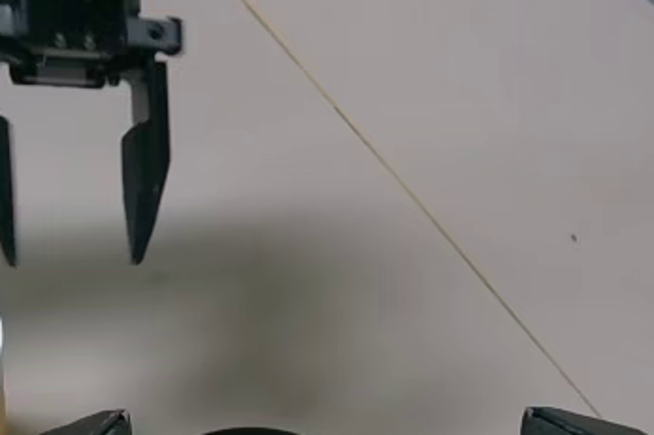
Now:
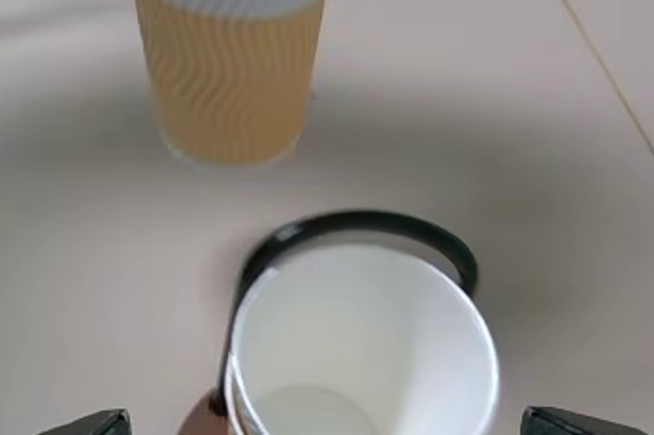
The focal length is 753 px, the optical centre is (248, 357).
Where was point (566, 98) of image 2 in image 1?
[387, 238]
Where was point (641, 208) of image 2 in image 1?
[473, 326]
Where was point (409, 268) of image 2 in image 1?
out of view
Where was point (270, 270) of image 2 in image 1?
out of view
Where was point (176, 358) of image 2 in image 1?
out of view
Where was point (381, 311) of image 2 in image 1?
out of view
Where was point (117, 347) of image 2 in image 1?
out of view
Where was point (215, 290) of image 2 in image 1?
out of view
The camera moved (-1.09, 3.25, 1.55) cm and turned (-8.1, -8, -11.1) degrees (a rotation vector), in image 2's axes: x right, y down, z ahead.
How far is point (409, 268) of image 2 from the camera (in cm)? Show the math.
In image 1: out of view, so can't triangulate
Estimated depth ≈ 21.5 cm
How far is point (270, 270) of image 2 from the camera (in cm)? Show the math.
In image 1: out of view, so can't triangulate
Estimated depth ≈ 21.1 cm
